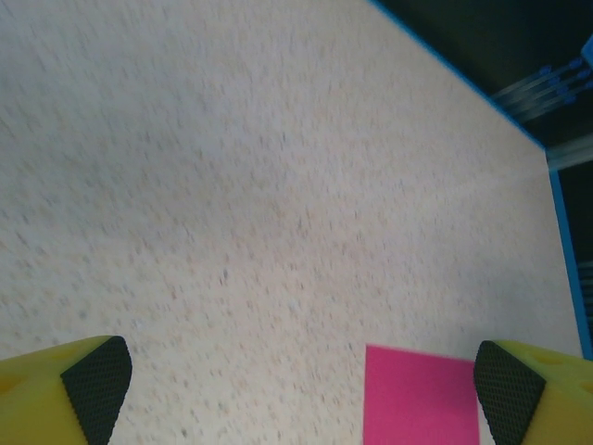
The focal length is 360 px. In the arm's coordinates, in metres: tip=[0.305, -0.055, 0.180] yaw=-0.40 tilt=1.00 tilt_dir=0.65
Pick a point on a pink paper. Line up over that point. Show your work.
Pink paper: at (421, 400)
Going straight down, the gripper lands at: (135, 350)
Error right in the picture ≈ 0.282 m
Error up in the picture ≈ -0.047 m
Picture right, in the arm's axes = (cos(yaw), sin(yaw)) = (cos(-0.40), sin(-0.40)) = (0.921, -0.389)
Picture up, in the arm's axes = (-sin(yaw), cos(yaw)) = (0.389, 0.921)
Move = error right × picture right + error up × picture up = 0.282 × (0.921, -0.389) + (-0.047) × (0.389, 0.921) = (0.241, -0.153) m
Goal = tip + move = (0.305, -0.055) + (0.241, -0.153) = (0.546, -0.208) m
Length of the move = √(0.241² + (-0.153)²) = 0.285 m
Already lined up (within 0.02 m)? 0.285 ≥ 0.02, so no
